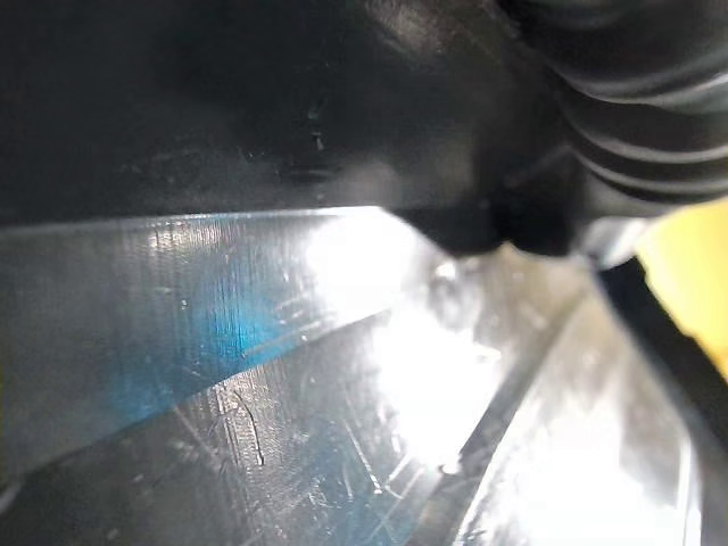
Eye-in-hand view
### What's the as-the-crow-flies distance from the spot at pixel (164, 123) to the spot at pixel (30, 243)? (Unit: mm) Tell me briefly.
34 millimetres

### Tell me the distance from the camera to the spot at pixel (158, 178). (Unit: mm) Tell me briefly.
Looks like 72 millimetres.

### I need to know if the spot at pixel (138, 356) is closer than 100 millimetres to the camera.
Yes.

### Can you tell how far the spot at pixel (30, 243) is from the camera? (Unit: mm) Tell me briefly.
Depth: 64 millimetres.

### Can you tell how far the spot at pixel (63, 188) is from the camera? (Unit: mm) Tell me briefly.
64 millimetres, roughly.

### How far away from the viewer does the spot at pixel (216, 85) sit? (Unit: mm) Tell me briefly.
Roughly 64 millimetres from the viewpoint.

